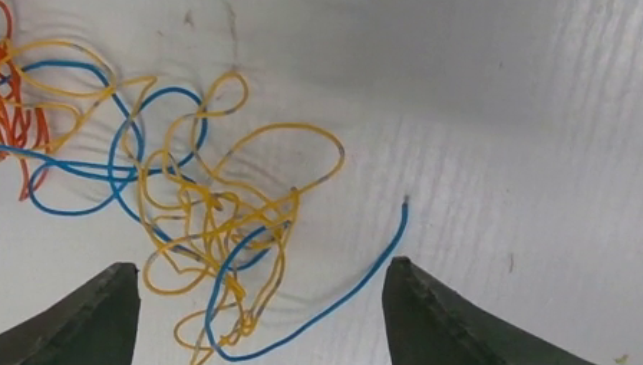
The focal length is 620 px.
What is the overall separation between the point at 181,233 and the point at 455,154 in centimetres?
11.3

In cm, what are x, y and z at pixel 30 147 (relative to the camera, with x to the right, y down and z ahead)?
(-12.4, -1.5, 25.2)

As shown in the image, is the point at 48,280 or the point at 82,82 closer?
the point at 82,82

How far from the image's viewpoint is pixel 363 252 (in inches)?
9.27

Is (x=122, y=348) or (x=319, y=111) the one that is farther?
(x=319, y=111)

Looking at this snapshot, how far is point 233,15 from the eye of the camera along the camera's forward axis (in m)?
0.213

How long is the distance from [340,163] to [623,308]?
0.109 m

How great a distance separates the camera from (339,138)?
221mm

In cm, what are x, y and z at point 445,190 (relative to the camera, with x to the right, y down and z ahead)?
(4.2, 0.2, 21.9)

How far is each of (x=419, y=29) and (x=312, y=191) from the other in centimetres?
6.9

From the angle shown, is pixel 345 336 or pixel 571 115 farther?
pixel 345 336

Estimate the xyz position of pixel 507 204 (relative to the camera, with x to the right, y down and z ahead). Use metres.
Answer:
(0.062, 0.007, 0.216)

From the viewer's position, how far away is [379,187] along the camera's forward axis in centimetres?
22.4

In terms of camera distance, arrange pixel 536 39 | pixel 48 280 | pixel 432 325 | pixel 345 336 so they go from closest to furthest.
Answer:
pixel 432 325, pixel 536 39, pixel 345 336, pixel 48 280

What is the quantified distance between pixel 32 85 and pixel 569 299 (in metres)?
0.220

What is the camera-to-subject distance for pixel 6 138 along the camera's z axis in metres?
0.253

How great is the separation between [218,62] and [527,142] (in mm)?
109

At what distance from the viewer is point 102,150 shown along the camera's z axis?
245mm

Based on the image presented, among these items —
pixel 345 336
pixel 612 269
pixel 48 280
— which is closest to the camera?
pixel 612 269

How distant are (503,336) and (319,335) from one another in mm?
166

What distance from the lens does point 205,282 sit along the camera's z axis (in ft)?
0.843

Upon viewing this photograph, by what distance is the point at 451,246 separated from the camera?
226 mm

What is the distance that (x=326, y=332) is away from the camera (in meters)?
0.253
